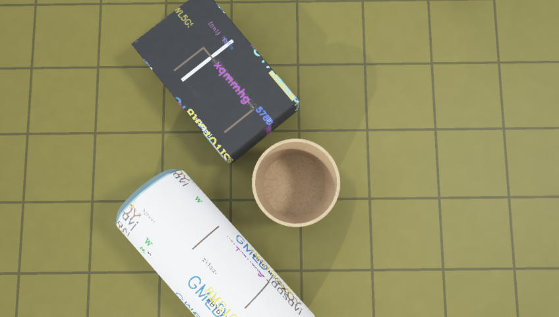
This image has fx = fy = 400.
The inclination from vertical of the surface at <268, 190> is 89°.
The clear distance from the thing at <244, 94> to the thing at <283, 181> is 1.4 cm.
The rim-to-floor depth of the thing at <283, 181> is 3.7 cm.
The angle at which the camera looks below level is 83°.
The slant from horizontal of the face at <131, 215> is 21°.
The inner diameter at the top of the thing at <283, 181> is 5.0 cm.
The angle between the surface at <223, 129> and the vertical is 90°.
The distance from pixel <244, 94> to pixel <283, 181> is 6.6 cm.
